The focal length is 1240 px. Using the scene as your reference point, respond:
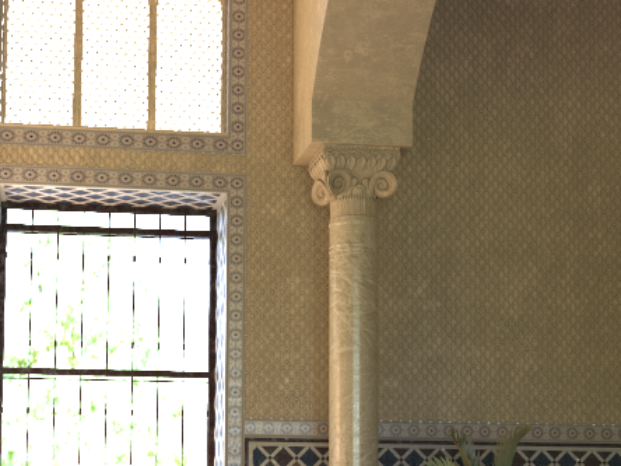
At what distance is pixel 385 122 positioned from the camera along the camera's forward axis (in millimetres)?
14898

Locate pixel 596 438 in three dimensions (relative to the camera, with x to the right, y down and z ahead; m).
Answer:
(3.60, 2.61, 15.84)

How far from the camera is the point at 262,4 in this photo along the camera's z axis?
1606 cm

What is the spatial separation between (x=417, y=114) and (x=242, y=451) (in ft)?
15.9

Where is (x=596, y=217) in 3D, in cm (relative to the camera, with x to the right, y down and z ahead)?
(365, -17, 1643)

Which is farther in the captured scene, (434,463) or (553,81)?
(553,81)

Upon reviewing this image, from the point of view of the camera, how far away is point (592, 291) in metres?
16.2

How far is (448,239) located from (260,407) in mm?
3223

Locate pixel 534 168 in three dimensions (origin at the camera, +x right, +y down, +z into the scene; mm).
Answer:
(2852, -796, 16375)

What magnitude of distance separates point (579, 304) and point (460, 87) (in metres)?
3.16

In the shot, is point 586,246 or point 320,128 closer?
point 320,128

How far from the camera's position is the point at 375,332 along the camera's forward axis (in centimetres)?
1466

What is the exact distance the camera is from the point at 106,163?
15.2 m

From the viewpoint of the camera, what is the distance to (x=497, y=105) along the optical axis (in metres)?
16.5

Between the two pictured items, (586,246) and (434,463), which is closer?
(434,463)

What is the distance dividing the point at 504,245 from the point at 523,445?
2544mm

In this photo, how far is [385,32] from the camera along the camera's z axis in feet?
47.5

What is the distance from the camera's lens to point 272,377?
15140 mm

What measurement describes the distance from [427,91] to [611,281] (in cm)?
339

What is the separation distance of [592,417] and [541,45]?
15.9 ft

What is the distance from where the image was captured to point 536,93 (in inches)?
653
